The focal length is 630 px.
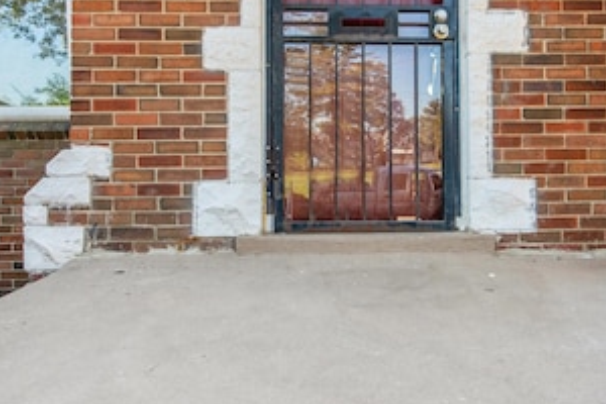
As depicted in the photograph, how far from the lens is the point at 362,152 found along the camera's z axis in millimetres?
4120

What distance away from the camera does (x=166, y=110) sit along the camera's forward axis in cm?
392

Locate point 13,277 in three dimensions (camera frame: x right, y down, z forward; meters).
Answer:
(-2.26, 0.57, 5.23)

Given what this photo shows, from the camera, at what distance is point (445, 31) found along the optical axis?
3920 millimetres

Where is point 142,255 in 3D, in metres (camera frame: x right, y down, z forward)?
(-0.95, 0.31, 3.93)

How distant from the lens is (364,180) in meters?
4.14

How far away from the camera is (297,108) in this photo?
13.4 feet

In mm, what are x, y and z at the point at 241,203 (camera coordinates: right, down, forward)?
(-366, -5, 3931)

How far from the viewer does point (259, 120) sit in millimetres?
3902

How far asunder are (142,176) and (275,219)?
2.81ft

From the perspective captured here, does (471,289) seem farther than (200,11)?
No

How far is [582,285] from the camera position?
3.19 meters

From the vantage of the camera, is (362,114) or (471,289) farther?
(362,114)

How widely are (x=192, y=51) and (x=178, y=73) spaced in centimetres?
16

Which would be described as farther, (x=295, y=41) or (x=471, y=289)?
(x=295, y=41)

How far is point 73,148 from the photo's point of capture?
3.93 metres

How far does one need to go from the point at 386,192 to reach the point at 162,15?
1803mm

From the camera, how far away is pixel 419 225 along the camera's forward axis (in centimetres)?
408

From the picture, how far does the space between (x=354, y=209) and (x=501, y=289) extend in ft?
4.20

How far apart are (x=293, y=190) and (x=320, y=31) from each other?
3.45 feet

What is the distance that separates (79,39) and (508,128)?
2.68 m
